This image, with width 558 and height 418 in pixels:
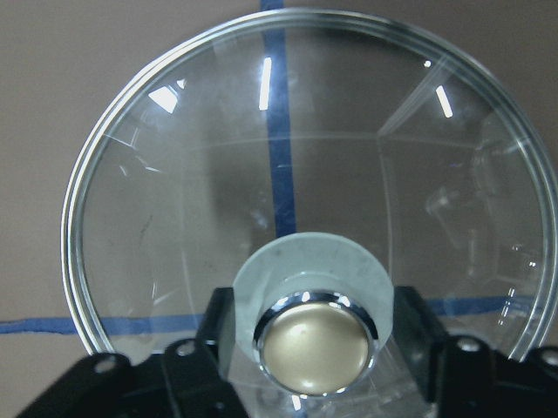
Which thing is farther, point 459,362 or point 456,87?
point 456,87

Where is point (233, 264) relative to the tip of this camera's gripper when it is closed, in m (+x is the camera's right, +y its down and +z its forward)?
(-0.038, -0.010, 0.046)

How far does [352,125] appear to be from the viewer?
0.613 ft

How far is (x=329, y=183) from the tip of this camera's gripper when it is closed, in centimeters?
6.2

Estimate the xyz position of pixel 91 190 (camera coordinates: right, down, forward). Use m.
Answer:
(-0.093, -0.008, 0.196)

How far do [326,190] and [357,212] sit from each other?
19 mm

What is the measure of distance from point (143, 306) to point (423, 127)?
0.540 feet

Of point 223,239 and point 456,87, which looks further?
point 223,239

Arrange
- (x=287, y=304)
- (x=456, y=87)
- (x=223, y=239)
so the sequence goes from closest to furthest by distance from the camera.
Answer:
1. (x=287, y=304)
2. (x=456, y=87)
3. (x=223, y=239)

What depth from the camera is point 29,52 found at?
0.177m

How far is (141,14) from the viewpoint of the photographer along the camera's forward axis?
0.174 m

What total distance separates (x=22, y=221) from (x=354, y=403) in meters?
0.196

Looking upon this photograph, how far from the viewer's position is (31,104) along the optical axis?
18.3 cm

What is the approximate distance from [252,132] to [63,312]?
135mm

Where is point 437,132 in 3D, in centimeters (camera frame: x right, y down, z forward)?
(6.9, -3.4, 18.7)

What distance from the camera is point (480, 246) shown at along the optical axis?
0.659 feet

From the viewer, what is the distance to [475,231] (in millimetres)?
199

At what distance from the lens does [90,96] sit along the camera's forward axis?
182mm

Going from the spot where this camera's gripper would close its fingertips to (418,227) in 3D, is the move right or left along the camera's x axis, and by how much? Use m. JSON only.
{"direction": "right", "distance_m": 0.053}

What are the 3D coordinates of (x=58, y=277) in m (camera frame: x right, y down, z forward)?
(-0.114, 0.035, 0.204)

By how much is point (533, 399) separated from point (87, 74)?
0.198 meters

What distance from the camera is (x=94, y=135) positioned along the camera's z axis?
187 mm

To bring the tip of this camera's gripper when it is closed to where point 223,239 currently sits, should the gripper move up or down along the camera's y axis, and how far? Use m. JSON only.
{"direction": "up", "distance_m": 0.023}

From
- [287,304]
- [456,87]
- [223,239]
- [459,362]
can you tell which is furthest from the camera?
[223,239]

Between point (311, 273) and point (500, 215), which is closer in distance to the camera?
point (311, 273)

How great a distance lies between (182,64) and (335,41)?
2.67 inches

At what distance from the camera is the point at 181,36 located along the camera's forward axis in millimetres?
177
